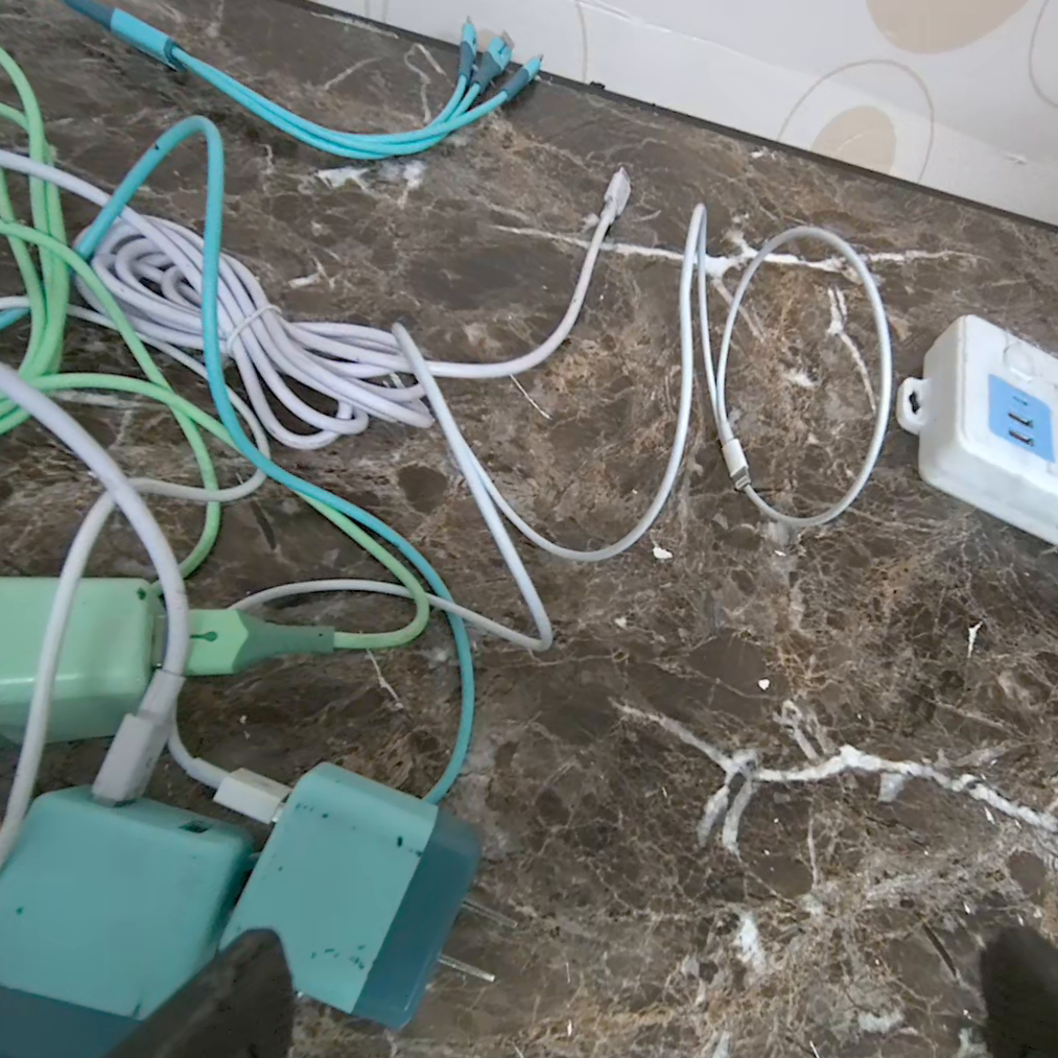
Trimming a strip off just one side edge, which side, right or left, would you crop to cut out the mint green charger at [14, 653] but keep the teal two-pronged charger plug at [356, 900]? left
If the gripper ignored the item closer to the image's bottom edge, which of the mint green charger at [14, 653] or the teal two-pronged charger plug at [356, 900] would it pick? the mint green charger
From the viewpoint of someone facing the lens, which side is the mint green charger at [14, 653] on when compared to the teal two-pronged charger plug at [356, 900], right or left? right
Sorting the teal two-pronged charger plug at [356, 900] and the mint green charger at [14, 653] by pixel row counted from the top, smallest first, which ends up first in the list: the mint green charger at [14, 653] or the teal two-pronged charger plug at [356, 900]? the mint green charger
